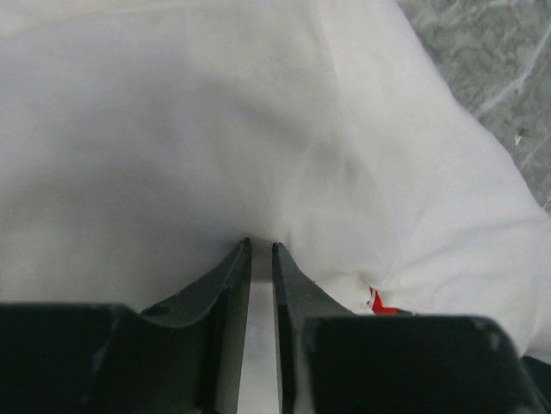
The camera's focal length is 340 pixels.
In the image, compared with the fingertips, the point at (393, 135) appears higher.
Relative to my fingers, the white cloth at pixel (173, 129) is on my left.
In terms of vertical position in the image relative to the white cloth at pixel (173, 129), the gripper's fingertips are further down.
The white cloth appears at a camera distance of 4.8 inches.
